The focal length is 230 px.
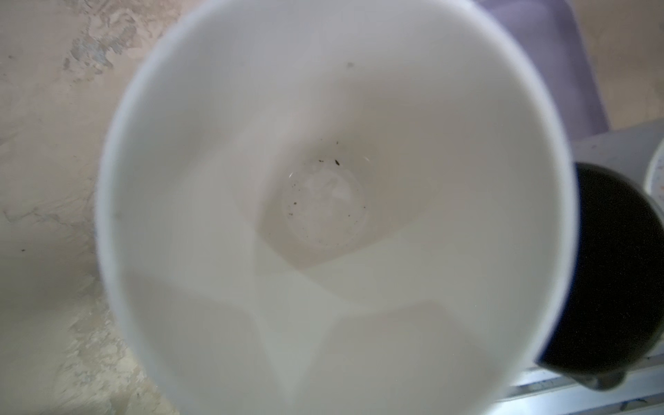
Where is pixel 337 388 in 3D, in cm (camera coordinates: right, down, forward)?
(0.5, 4.6, 6.0)

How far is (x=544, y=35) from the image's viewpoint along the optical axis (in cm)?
20.9

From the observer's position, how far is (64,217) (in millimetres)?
219

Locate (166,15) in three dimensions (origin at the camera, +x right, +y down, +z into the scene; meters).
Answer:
(-0.146, -0.167, 0.223)

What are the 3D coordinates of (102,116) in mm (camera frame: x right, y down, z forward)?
(-206, -75, 221)

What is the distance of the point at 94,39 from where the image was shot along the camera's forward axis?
22.4cm

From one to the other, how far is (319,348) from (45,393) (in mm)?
315

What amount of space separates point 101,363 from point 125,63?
0.265 meters

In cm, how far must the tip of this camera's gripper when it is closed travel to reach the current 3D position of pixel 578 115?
28.4

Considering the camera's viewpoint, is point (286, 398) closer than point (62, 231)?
Yes

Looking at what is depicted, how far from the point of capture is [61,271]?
21.8 centimetres

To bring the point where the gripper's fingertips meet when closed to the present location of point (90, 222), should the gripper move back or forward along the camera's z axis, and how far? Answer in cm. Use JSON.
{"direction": "forward", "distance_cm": 12.4}

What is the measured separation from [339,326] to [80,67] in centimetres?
32.1

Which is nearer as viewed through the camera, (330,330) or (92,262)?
(330,330)

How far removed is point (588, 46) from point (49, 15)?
51.2 cm

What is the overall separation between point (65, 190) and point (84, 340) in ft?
0.435

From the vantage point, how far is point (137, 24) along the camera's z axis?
0.733 feet

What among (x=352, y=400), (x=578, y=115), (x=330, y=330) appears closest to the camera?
(x=352, y=400)

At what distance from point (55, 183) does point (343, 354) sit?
0.305 m

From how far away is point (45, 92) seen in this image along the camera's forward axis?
224mm

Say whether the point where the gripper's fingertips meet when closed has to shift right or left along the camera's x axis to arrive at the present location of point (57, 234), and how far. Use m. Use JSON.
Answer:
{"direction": "left", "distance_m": 0.246}

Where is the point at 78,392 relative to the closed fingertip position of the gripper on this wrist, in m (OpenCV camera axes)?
(-0.220, 0.115, 0.120)

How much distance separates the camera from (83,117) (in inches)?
8.74

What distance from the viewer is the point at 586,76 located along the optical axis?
0.201m

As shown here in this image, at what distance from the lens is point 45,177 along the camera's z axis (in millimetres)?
221

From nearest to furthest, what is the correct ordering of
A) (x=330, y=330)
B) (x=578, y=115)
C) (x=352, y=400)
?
1. (x=352, y=400)
2. (x=330, y=330)
3. (x=578, y=115)
